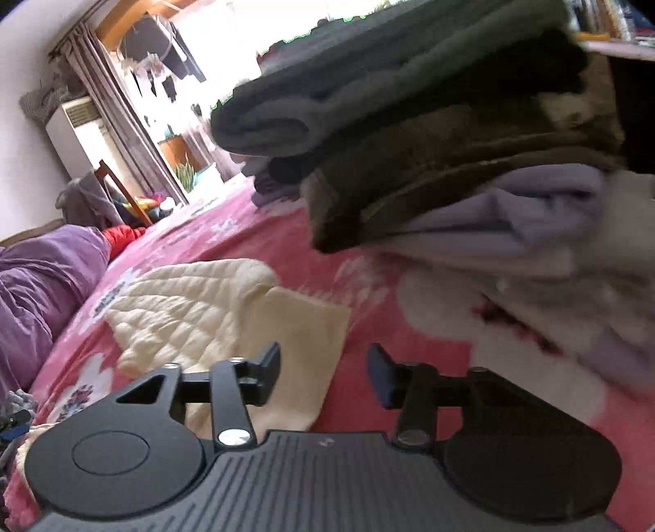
**depth of point x=104, y=192**
Approximately 122.8 cm.

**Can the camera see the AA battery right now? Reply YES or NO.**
NO

**What depth does the camera see point x=86, y=127 at?**
The depth is 150.7 cm.

